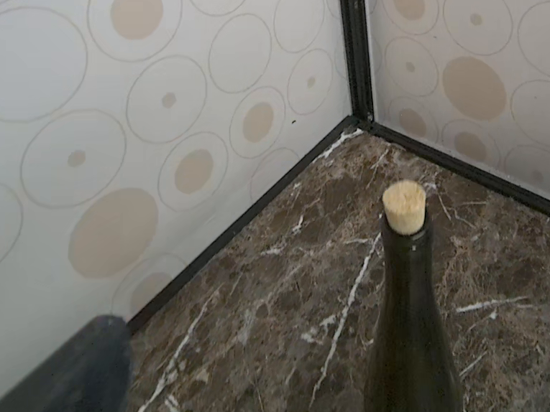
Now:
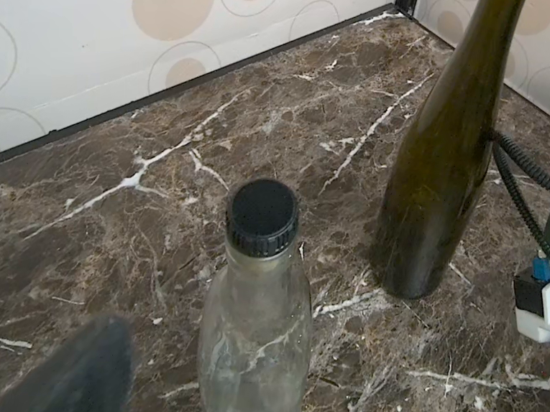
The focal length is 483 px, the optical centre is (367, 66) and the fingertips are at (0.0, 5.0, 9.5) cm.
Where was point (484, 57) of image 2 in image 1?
[404, 331]
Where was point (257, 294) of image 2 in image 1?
out of view
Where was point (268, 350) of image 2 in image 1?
out of view
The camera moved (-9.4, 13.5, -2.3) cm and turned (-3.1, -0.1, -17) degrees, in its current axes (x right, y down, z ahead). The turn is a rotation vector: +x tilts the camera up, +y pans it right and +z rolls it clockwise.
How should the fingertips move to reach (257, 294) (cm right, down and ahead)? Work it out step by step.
Same point in image 1: out of view, so can't triangulate
Depth: about 20.3 cm
Right of the camera: about -4.6 cm
Down from the camera: about 9.0 cm
From the fingertips = (right, down, depth) - fingertips = (-4.6, 9.0, 20.3) - (0.0, 5.0, 9.5) = (-4.6, 4.0, 10.8) cm
Would closing now pinch that exact spot? no
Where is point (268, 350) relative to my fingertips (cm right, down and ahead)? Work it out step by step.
Same point in image 1: out of view, so can't triangulate
Depth: about 22.3 cm
Right of the camera: about -4.6 cm
Down from the camera: about 12.3 cm
From the fingertips = (right, down, depth) - fingertips = (-4.6, 12.3, 22.3) - (0.0, 5.0, 9.5) = (-4.6, 7.3, 12.8) cm
Would closing now pinch that exact spot? no
